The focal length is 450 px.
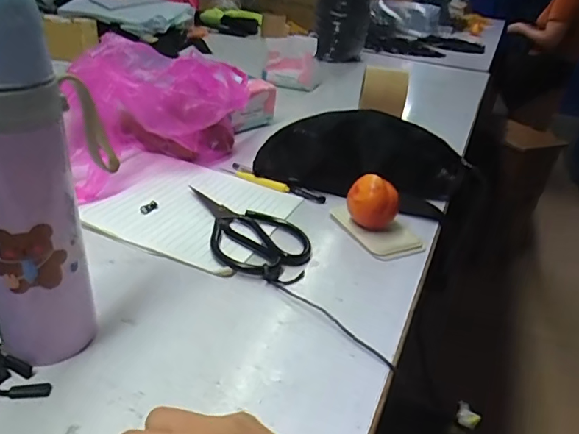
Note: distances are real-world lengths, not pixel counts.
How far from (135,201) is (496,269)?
1.820m

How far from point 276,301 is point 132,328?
0.122m

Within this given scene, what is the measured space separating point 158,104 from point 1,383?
1.163 ft

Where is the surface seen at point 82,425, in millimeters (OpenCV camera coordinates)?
(-131, 132, 288)

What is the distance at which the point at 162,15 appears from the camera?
1.209m

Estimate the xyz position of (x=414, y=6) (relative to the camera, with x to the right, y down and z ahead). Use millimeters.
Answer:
(564, -949, 2045)

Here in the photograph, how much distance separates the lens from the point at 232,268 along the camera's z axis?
429mm

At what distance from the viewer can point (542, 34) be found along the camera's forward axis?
2439 mm

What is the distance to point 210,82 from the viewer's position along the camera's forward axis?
0.602 meters

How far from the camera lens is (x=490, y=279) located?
78.24 inches

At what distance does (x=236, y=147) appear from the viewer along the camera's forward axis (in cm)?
69.2

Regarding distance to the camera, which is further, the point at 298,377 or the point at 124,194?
the point at 124,194

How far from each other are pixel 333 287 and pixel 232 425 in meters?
0.216

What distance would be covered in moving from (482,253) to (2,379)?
190.6 cm

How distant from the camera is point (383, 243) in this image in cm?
49.5

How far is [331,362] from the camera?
352 millimetres

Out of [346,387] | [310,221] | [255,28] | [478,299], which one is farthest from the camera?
[478,299]

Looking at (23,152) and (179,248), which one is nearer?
(23,152)

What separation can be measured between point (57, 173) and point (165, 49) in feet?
3.492

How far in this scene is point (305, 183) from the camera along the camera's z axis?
589 millimetres

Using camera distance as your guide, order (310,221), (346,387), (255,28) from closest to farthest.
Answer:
(346,387)
(310,221)
(255,28)

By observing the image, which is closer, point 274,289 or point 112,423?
point 112,423

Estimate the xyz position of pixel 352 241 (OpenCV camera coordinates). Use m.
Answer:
(0.069, 0.027, 0.493)
